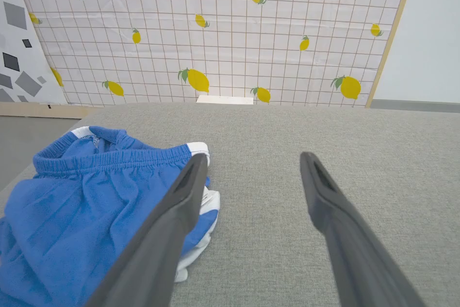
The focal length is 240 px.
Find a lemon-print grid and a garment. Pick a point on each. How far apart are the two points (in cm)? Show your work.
Lemon-print grid: at (243, 50), depth ≈ 83.4 cm
Garment: at (77, 209), depth ≈ 17.8 cm
Gap across the image ≈ 39.6 cm
Depth gap = 83.4 − 17.8 = 65.6 cm
Straight-line distance = √(gap across the image² + depth gap²) = √(39.6² + 65.6²) = 76.6 cm
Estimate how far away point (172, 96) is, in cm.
94.8
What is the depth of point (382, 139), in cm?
33.3
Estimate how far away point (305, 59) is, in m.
0.84
